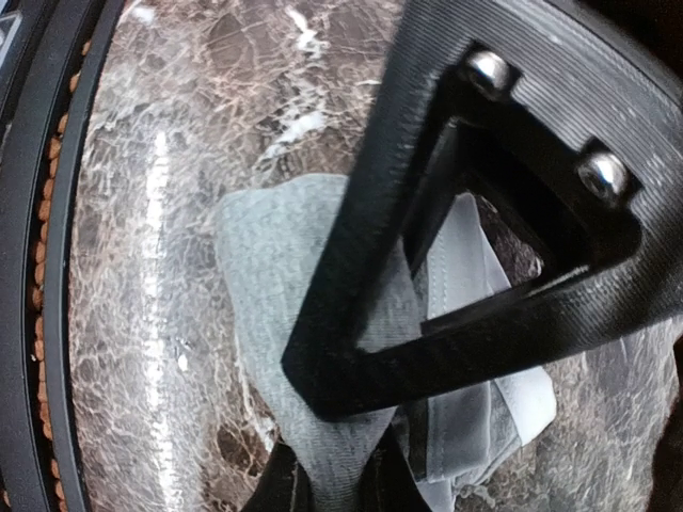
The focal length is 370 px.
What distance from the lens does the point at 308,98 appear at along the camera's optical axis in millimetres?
128

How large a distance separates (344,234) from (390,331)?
0.88 inches

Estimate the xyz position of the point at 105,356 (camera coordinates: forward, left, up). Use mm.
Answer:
(101, 74, -33)

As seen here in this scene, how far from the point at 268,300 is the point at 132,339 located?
0.064 metres

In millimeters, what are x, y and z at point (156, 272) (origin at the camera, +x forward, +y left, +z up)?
(108, 56, -5)

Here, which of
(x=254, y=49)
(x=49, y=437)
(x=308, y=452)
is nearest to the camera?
(x=308, y=452)

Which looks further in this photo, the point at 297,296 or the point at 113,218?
the point at 113,218

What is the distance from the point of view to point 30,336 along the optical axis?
98 mm

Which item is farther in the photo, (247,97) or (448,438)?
(247,97)

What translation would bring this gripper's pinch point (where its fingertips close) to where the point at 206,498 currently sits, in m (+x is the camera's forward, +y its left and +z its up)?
(0.005, 0.042, -0.029)

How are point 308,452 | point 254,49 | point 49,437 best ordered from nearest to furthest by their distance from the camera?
point 308,452
point 49,437
point 254,49

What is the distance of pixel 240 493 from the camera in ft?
0.332

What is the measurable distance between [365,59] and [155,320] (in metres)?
0.128

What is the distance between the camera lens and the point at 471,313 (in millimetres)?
61

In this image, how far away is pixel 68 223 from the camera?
0.105 meters

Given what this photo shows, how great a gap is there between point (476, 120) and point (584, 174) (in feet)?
0.059

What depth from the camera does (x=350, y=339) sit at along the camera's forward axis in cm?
6.6

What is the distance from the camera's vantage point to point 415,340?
0.189ft

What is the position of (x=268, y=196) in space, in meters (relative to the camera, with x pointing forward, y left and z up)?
(0.074, 0.013, 0.012)

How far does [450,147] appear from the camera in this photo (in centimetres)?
6.2

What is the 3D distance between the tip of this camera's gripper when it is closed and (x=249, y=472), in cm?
3.4

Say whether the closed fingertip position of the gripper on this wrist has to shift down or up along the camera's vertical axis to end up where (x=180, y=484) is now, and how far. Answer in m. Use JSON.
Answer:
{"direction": "down", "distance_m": 0.024}

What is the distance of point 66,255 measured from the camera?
10.3 cm

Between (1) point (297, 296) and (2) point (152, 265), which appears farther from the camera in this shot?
(2) point (152, 265)

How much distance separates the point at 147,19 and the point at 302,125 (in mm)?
89

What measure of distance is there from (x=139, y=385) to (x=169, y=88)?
0.350 ft

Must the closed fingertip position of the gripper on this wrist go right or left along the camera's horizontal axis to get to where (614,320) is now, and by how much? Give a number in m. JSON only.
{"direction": "right", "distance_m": 0.038}
